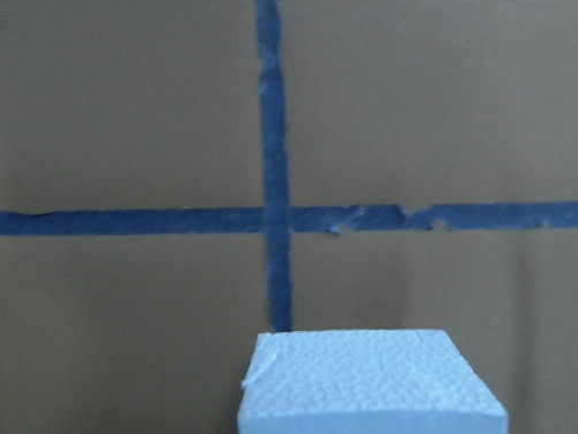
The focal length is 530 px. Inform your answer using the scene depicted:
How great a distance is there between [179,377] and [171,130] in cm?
10.0

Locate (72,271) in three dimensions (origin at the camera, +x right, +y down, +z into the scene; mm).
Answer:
(-88, 22, 222)

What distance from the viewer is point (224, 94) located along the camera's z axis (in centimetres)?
21.1

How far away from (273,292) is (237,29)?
0.105 m

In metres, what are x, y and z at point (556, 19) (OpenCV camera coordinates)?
(0.104, -0.077, 0.200)

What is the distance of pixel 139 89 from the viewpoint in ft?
0.703

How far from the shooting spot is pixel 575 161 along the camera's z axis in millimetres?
202

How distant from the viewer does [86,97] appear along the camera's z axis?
0.219 m

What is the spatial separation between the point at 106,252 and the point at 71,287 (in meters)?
0.021

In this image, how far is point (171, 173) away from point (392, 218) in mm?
90

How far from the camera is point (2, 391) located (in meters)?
0.227

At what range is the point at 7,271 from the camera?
22.4 cm

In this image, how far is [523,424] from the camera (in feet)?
0.686

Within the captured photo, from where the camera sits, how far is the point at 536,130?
201 mm

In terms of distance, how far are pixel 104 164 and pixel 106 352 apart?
0.076 metres

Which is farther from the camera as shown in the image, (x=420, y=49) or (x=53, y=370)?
(x=53, y=370)

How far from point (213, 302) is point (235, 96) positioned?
0.082 metres

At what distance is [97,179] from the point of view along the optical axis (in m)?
0.219

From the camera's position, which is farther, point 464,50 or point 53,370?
point 53,370

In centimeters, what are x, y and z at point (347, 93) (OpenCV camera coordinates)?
(2.3, -4.8, 20.6)
